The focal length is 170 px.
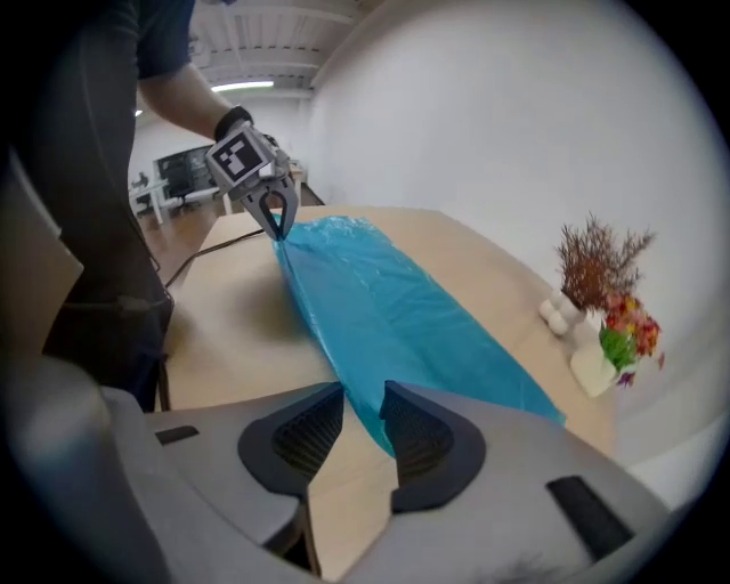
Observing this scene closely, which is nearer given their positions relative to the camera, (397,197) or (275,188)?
(275,188)

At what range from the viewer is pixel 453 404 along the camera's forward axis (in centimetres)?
6.7

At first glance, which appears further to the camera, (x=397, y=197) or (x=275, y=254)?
(x=397, y=197)

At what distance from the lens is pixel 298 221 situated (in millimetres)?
466

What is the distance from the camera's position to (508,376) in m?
0.195

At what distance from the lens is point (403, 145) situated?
98.7 centimetres

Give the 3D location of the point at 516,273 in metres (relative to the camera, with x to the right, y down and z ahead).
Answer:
(0.498, -0.071, 0.467)

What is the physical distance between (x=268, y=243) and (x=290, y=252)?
8.8 centimetres

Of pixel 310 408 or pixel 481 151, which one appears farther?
pixel 481 151

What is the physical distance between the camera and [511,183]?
0.520 metres

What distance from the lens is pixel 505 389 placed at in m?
0.174

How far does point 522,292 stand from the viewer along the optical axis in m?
0.383

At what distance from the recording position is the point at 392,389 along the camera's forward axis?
0.289ft

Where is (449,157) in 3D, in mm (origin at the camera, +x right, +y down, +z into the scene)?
(447, -738, 732)

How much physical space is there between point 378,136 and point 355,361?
5.781ft

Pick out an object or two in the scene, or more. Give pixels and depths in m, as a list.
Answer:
- counter (234, 332): 0.189 m
- garbage bag (399, 319): 0.228 m

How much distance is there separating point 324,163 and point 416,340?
322.9cm

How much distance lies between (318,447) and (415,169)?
1.319m
